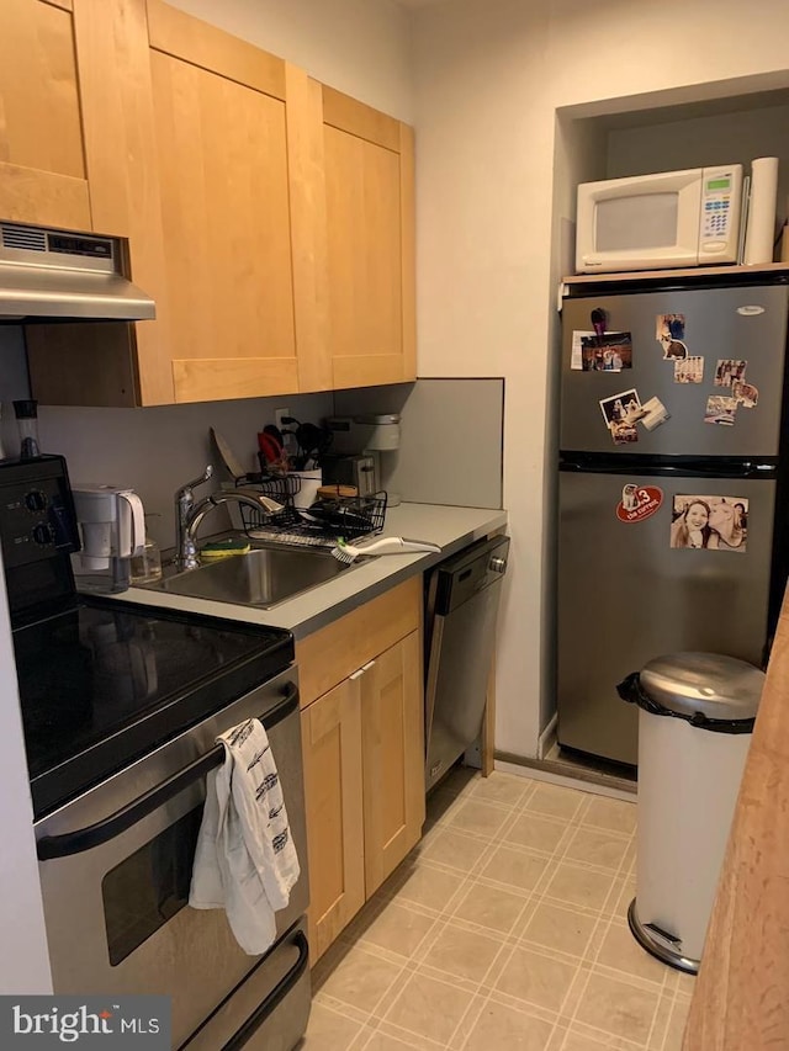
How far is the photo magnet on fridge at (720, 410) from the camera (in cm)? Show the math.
Edge pixels: (705, 410), (737, 410)
Real span ≈ 9.1 cm
Span in pixels = 737 - 705 = 32 px
Focal length ≈ 790 px
Depth = focal length × real span / span in pixels = 790 × 9.1 / 32 = 224.7 cm
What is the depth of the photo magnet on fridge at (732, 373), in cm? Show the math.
Edge pixels: (715, 374), (745, 374)
Real span ≈ 8.7 cm
Span in pixels = 745 - 715 = 30 px
Depth = focal length × real span / span in pixels = 790 × 8.7 / 30 = 229.1 cm
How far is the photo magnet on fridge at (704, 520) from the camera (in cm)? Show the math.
Edge pixels: (670, 523), (748, 523)
Real span ≈ 22.7 cm
Span in pixels = 748 - 670 = 78 px
Depth = focal length × real span / span in pixels = 790 × 22.7 / 78 = 229.9 cm
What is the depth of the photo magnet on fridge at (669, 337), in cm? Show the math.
Edge pixels: (669, 314), (673, 361)
Real span ≈ 13.8 cm
Span in pixels = √((673 - 669)² + (361 - 314)²) = 47 px
Depth = focal length × real span / span in pixels = 790 × 13.8 / 47 = 232.0 cm
